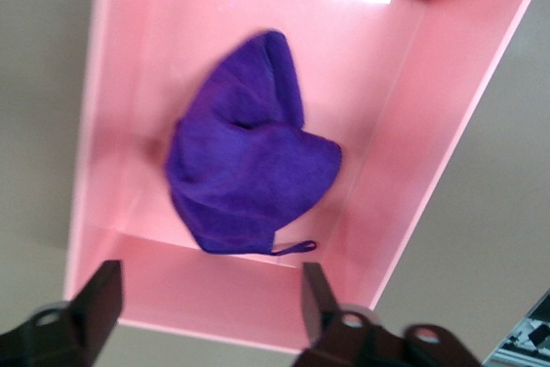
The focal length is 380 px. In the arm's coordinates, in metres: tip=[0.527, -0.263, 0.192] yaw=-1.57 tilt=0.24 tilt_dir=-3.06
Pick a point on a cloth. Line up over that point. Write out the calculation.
Cloth: at (244, 161)
Going straight down, the gripper lands at: (220, 153)
Gap right in the image ≈ 0.019 m
Gap up in the image ≈ -0.008 m
Image right, in the arm's axes = (cos(yaw), sin(yaw)) = (cos(-1.57), sin(-1.57)) = (0.001, -1.000)
Image up, in the arm's axes = (-sin(yaw), cos(yaw)) = (1.000, 0.001)
Move = gap right × image right + gap up × image up = 0.019 × (0.001, -1.000) + (-0.008) × (1.000, 0.001) = (-0.008, -0.019) m
Target = tip + move = (0.527, -0.263) + (-0.008, -0.019) = (0.519, -0.282) m
Length of the move = √((-0.008)² + (-0.019)²) = 0.021 m
Lined up already (within 0.02 m)? 0.021 ≥ 0.02, so no
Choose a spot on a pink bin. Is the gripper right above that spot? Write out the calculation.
Pink bin: at (92, 100)
Going straight down, the gripper lands at: (220, 153)
Gap right in the image ≈ -0.079 m
Gap up in the image ≈ 0.054 m
Image right, in the arm's axes = (cos(yaw), sin(yaw)) = (cos(-1.57), sin(-1.57)) = (0.001, -1.000)
Image up, in the arm's axes = (-sin(yaw), cos(yaw)) = (1.000, 0.001)
Move = gap right × image right + gap up × image up = -0.079 × (0.001, -1.000) + 0.054 × (1.000, 0.001) = (0.054, 0.079) m
Target = tip + move = (0.527, -0.263) + (0.054, 0.079) = (0.581, -0.184) m
Length of the move = √(0.054² + 0.079²) = 0.096 m
Lined up (within 0.02 m)? 0.096 ≥ 0.02, so no
